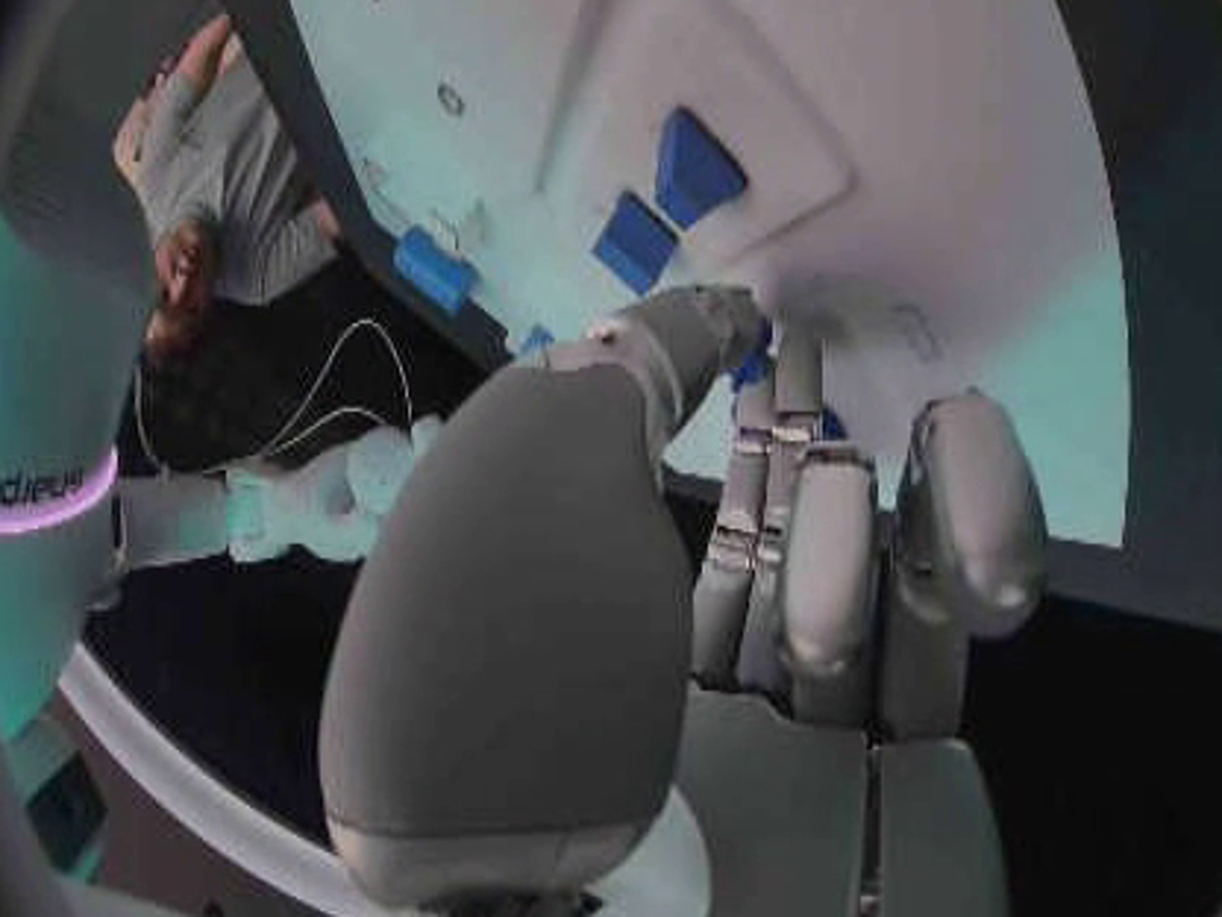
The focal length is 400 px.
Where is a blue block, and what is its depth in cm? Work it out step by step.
Location: (700, 174)
Edge pixels: (661, 138), (715, 204)
Size in pixels = sqrt((715 - 661)**2 + (204 - 138)**2) = 85 px
True size ~ 1.9 cm
Distance from the camera = focal length * true size / size in pixels = 400 * 1.9 / 85 = 8.9 cm
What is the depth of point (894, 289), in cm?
9.9
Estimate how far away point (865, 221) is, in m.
0.088
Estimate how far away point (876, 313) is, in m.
0.109
